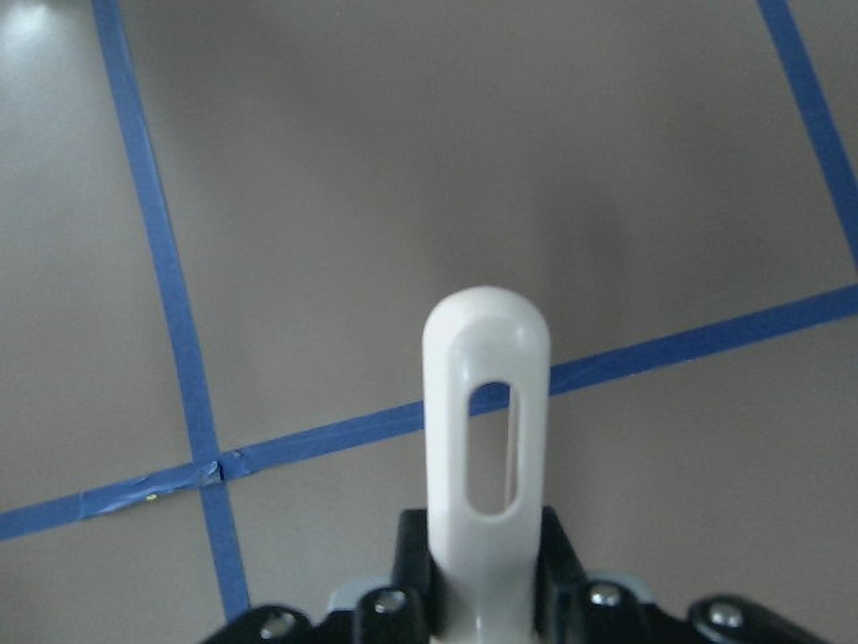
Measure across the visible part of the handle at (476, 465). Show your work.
Real span ≈ 2.5 cm
Edge pixels: (428, 465), (543, 465)
Apparent span = 543 − 428 = 115 px
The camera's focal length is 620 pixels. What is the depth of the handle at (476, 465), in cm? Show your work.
Distance = focal length × real span ÷ apparent span = 620 × 2.5 ÷ 115 = 13.5 cm
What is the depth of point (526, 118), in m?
0.230
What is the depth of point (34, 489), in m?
0.231
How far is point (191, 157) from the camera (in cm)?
23.9
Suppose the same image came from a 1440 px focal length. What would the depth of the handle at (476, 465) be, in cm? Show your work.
Distance = focal length × real span ÷ apparent span = 1440 × 2.5 ÷ 115 = 31.3 cm
